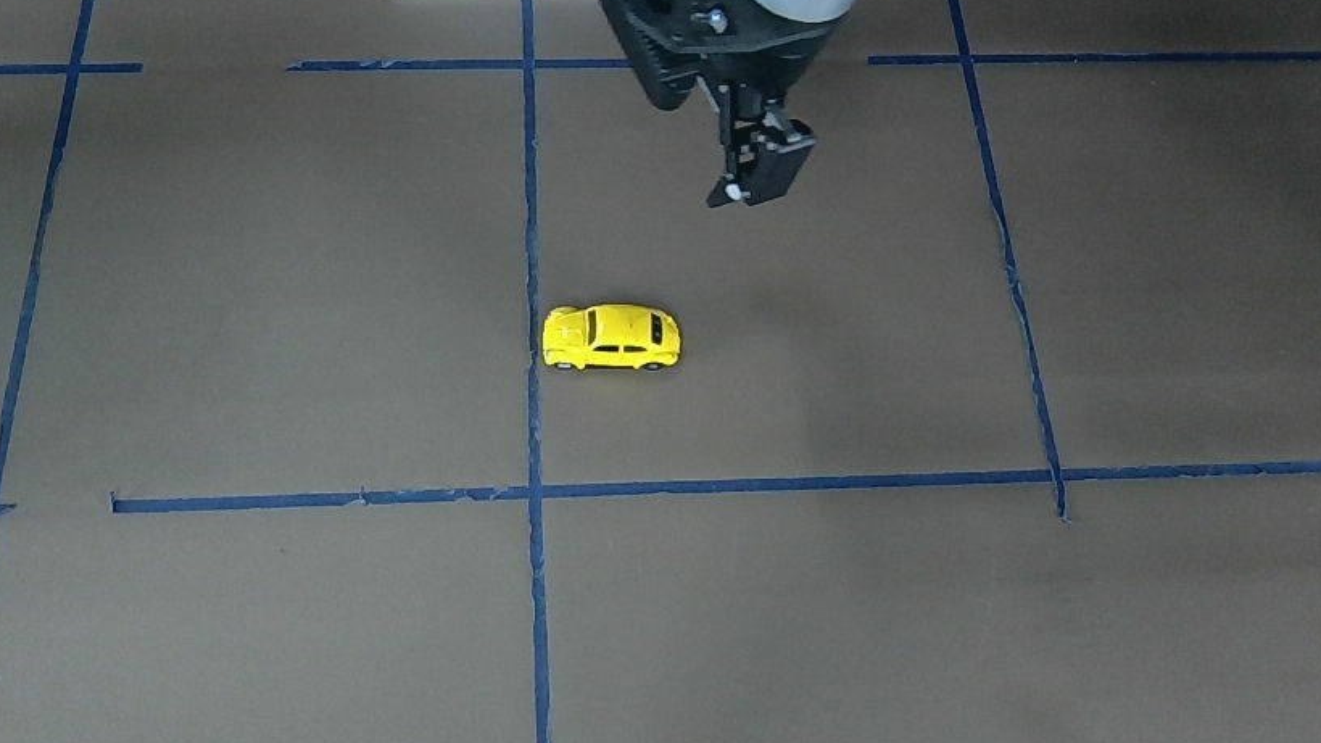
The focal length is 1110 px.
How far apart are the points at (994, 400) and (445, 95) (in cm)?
52.9
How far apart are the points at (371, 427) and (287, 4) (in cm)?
42.5
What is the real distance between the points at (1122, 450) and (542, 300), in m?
0.472
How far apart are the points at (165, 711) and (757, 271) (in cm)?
55.2
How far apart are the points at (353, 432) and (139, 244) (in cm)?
24.8
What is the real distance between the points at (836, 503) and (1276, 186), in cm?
50.6
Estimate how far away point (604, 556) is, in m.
0.814
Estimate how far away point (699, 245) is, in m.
0.927
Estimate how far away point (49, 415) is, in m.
0.842
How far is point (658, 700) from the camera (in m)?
0.779
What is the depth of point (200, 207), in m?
0.920
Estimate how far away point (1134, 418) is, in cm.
88.0
